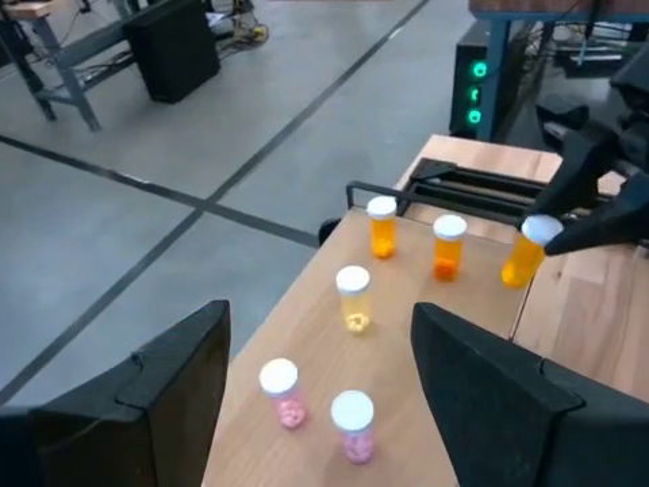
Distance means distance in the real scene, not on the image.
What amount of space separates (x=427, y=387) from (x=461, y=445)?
0.015 metres

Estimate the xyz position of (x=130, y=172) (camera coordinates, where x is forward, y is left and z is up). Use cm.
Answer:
(254.0, 116.7, 42.6)

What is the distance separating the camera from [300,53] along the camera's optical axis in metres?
3.477

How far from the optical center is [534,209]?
1.084ft

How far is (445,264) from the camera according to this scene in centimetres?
41.2

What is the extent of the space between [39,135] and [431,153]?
10.775ft

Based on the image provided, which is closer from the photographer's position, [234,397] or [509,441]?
[509,441]

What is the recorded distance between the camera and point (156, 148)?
270.3 cm

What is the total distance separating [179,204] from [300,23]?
2560 mm

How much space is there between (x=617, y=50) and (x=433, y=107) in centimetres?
87.2

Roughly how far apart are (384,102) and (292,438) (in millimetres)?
2645

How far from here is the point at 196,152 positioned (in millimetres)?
2611

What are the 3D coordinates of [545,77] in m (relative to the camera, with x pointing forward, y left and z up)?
(2.408, -1.163, 0.876)

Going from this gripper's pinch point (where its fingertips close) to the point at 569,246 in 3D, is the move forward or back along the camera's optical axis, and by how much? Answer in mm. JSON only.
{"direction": "forward", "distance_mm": 202}

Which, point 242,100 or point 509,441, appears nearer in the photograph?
point 509,441

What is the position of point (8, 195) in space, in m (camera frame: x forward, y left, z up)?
(2.518, 1.937, 0.295)

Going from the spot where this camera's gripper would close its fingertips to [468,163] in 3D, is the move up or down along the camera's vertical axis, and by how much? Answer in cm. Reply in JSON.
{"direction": "up", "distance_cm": 15.9}

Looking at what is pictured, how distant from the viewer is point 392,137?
243.7cm

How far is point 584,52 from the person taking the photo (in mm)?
2233

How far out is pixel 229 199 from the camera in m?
2.227

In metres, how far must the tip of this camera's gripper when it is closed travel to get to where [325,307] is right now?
0.306

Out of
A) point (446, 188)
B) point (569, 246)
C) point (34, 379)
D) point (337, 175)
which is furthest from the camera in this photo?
point (337, 175)

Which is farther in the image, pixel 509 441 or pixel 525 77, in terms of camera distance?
pixel 525 77

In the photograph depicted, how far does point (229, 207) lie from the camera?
2.167 meters

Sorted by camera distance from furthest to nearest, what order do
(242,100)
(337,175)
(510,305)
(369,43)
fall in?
(369,43) → (242,100) → (337,175) → (510,305)

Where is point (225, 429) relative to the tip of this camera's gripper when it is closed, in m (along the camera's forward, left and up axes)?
(0.228, 0.080, -0.127)

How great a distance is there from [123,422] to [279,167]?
2377 millimetres
